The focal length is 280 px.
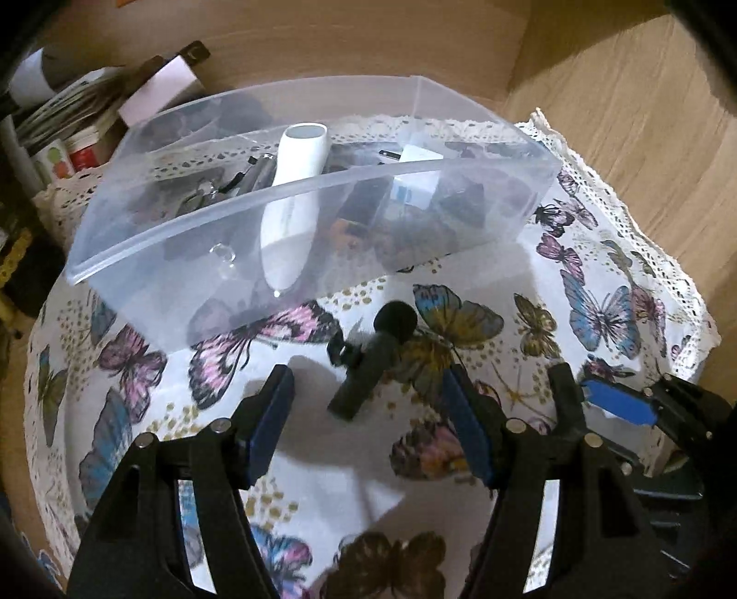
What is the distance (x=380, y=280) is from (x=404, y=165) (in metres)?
0.072

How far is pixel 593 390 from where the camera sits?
0.399ft

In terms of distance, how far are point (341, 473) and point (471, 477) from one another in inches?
2.32

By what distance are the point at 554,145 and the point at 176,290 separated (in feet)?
1.409

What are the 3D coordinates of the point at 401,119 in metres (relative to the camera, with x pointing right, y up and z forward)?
(0.034, 0.188, 0.255)

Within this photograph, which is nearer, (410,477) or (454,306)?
(410,477)

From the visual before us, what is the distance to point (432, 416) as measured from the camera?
120mm

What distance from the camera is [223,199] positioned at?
17.7cm

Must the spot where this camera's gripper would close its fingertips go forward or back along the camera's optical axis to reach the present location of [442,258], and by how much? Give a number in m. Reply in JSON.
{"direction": "forward", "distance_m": 0.042}

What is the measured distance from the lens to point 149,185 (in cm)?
16.3

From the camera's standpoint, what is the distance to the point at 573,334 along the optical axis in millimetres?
156

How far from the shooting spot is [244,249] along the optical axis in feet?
0.299

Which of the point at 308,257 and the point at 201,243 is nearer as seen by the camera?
the point at 201,243

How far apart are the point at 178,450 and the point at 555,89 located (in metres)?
0.495

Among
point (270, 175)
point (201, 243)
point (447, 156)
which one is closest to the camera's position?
point (201, 243)

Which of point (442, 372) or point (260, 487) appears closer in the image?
point (260, 487)

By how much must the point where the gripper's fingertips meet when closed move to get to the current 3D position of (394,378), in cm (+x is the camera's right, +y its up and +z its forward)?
(1.2, -0.3, -0.2)

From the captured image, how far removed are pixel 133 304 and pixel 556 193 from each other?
1.230ft

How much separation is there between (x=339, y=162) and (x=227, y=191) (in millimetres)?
97

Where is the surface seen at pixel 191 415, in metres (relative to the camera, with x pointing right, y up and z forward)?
(-0.080, -0.053, 0.102)

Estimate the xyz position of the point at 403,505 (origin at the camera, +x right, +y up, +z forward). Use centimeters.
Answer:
(1.4, -8.8, 9.5)

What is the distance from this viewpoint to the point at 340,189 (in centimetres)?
8.9

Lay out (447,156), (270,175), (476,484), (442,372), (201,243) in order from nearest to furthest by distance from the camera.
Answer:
(201,243) → (476,484) → (442,372) → (270,175) → (447,156)

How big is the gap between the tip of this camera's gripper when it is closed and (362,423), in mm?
26

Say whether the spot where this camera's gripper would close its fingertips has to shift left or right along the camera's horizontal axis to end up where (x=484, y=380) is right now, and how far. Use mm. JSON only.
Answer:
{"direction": "right", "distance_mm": 59}

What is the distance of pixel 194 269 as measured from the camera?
0.085 meters

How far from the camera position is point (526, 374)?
0.136 meters
